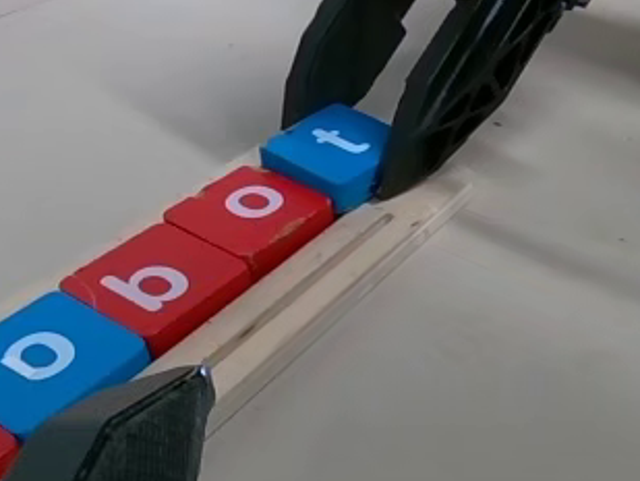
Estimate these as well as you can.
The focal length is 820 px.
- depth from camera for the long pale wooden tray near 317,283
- ~197 mm
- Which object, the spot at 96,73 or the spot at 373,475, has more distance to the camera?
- The spot at 96,73
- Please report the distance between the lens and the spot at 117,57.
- ~316 mm
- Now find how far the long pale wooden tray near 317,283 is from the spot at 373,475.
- ~58 mm
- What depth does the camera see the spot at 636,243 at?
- ~208 mm
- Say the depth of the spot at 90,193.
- ~243 mm
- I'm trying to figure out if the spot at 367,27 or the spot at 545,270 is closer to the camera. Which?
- The spot at 545,270
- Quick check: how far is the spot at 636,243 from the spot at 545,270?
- ~28 mm
